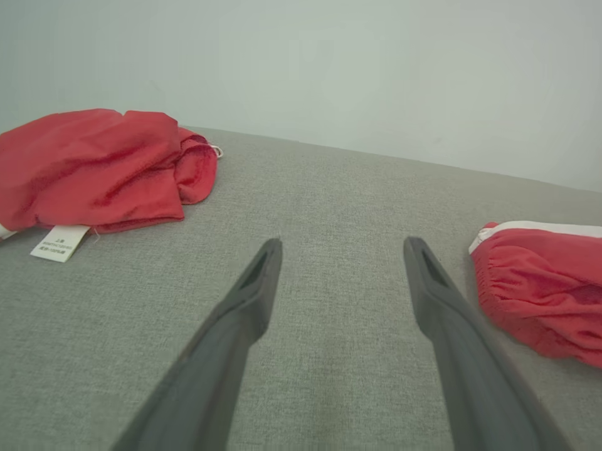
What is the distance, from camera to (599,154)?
59.8cm

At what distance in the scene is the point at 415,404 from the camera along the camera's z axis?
165 mm

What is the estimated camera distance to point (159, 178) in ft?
0.90

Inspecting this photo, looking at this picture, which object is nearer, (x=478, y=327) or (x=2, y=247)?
(x=478, y=327)

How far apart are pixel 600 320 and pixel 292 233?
0.23 metres

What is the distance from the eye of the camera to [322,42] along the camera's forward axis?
0.56 meters

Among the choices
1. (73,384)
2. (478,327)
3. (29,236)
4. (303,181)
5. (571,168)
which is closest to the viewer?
(478,327)

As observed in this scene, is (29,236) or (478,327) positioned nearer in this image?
(478,327)

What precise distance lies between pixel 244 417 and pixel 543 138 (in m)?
0.76

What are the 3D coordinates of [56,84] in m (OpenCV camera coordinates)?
(-0.473, -0.273, 0.638)

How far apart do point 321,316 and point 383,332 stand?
43mm

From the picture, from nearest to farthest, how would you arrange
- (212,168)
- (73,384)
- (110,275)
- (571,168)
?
(73,384) < (110,275) < (212,168) < (571,168)

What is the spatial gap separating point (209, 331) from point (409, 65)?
2.056 ft

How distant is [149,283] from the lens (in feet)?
0.72

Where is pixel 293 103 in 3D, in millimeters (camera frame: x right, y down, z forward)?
(-13, -240, 616)

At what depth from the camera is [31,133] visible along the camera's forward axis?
301mm

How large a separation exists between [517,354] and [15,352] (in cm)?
31.1

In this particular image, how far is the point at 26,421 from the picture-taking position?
15.5 centimetres

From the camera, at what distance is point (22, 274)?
22.0 cm

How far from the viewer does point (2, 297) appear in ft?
0.67

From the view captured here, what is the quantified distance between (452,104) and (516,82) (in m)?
0.13

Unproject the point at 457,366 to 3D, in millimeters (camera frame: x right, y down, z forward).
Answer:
(34, 31, 61)

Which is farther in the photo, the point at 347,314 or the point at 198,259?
the point at 198,259
